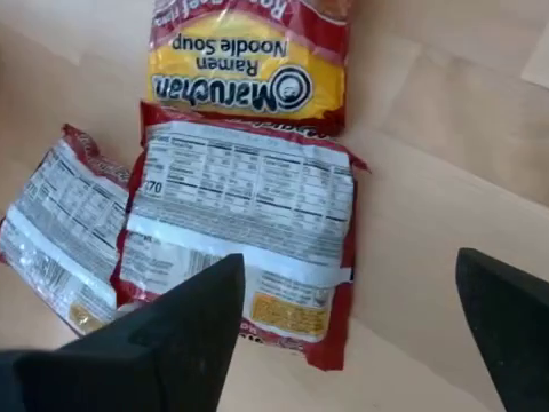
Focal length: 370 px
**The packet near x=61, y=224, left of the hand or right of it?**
For the packet near x=61, y=224, it's left.

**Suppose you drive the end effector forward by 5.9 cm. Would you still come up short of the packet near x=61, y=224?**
Yes.

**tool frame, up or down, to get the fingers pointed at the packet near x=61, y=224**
Move the gripper down.

